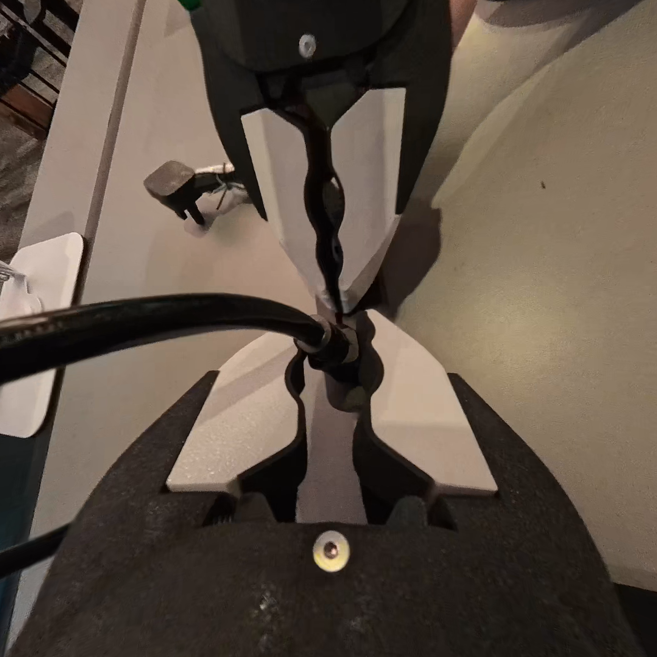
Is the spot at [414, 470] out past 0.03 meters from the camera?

yes

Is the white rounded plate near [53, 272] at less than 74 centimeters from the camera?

yes

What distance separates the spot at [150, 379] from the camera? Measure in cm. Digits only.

25.9

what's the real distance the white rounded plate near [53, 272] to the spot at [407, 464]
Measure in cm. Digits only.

45.4

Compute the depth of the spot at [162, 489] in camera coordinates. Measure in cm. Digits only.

6.1

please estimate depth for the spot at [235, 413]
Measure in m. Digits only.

0.078

